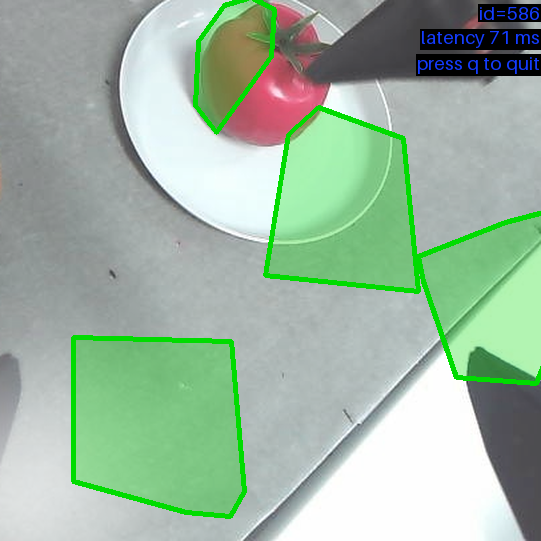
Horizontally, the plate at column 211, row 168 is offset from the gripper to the left.
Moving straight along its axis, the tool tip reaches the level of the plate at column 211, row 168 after 26.1 centimeters.
